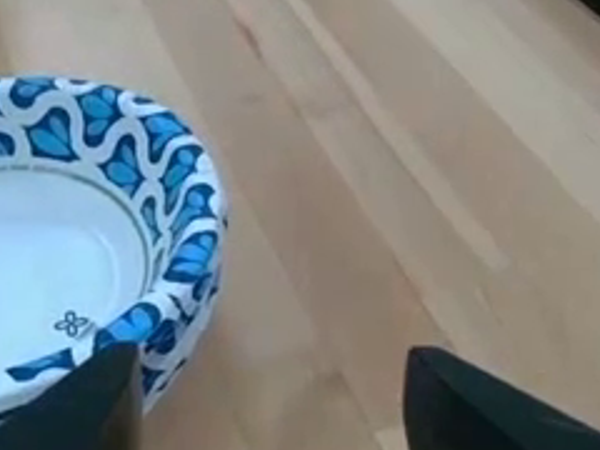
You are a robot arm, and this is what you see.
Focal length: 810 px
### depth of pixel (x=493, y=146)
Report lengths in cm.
43.3 cm

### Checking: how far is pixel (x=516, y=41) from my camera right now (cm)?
49.7 cm

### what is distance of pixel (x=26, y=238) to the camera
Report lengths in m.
0.340 m

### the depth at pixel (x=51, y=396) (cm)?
8.6 cm

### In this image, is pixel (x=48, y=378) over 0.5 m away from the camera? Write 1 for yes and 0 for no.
0

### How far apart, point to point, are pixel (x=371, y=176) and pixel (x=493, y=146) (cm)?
6.6 cm

